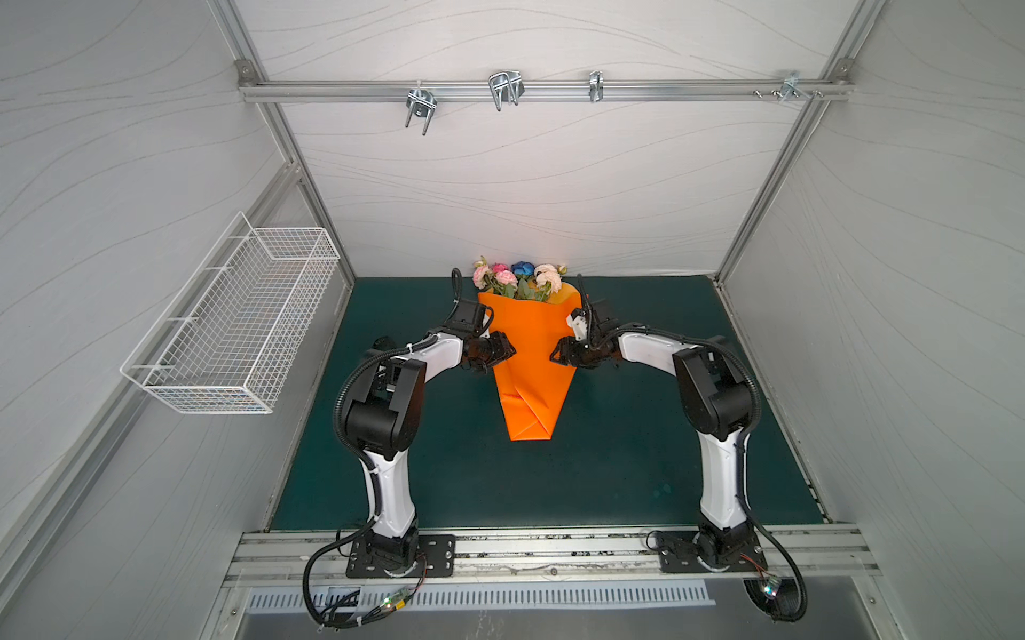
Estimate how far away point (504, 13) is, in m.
0.74
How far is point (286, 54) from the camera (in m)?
0.80
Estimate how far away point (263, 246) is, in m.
0.80
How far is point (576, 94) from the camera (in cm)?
81.7
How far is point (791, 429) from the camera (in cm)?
97.6
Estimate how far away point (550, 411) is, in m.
0.94
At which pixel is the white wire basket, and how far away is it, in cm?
(231, 340), 69.6 cm
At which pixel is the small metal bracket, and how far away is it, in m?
(596, 88), 0.803 m
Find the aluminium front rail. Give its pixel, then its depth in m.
(258, 557), 0.763 m
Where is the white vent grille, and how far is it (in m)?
(394, 599), 0.694 m
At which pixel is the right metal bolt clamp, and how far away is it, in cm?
(789, 86), 78.4 cm
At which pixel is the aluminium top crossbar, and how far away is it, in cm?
(252, 92), 79.1 cm
